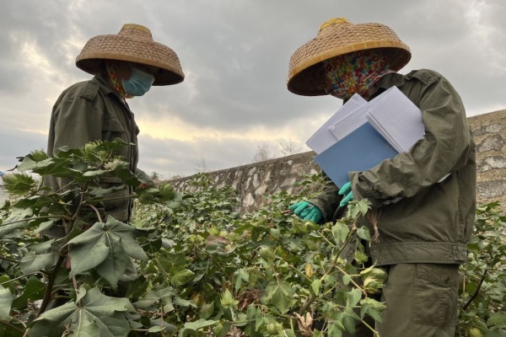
Quick one: depth of the person wearing straw hat @ 110,98?
(A) 2.7 m
(B) 1.3 m
=> A
What is the depth value of the jacket sleeve @ 423,152?
(A) 4.1 m
(B) 1.9 m
=> B
I'm trying to tell which is farther from the camera, the blue face mask or the white paper @ 397,120.
(A) the blue face mask
(B) the white paper
=> A
